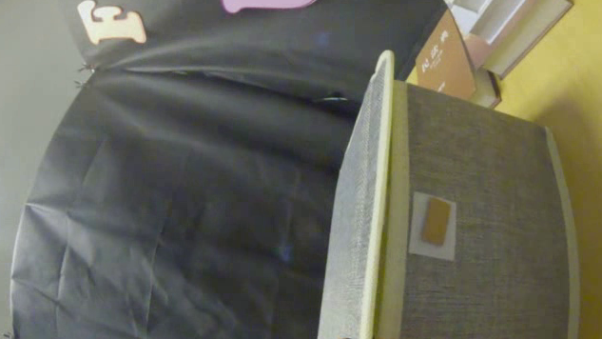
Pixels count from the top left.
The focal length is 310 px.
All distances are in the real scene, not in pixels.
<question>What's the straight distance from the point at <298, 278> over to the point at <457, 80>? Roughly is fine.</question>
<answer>Around 732 millimeters</answer>
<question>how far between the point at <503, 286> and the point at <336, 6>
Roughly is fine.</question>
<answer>Around 868 millimeters</answer>
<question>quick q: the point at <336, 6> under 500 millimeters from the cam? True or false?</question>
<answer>False</answer>
